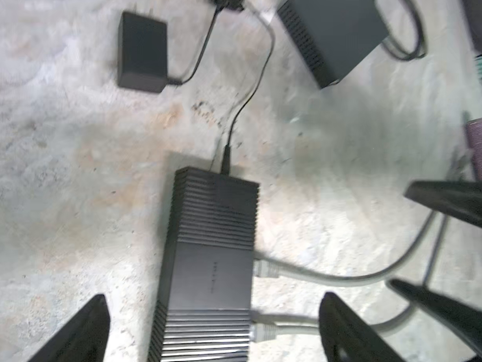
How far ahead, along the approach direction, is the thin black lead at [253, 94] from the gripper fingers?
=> 7.8 inches
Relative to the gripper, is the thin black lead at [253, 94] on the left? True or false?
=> false
